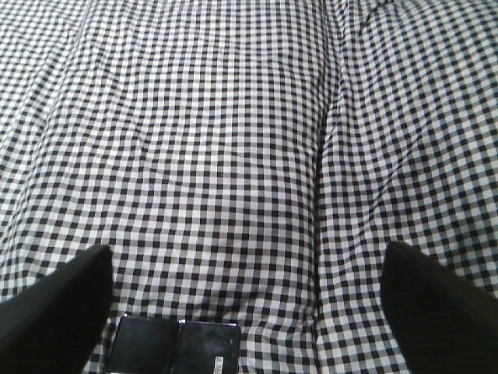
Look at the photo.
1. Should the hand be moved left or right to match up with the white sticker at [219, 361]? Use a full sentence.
The white sticker at [219, 361] is positioned to the gripper's left.
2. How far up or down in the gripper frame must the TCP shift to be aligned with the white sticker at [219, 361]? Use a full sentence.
In the wrist view, the vertical jog that puts the tool tip in line with the white sticker at [219, 361] is 13 inches down.
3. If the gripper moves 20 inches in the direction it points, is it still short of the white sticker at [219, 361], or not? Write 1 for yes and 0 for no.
0
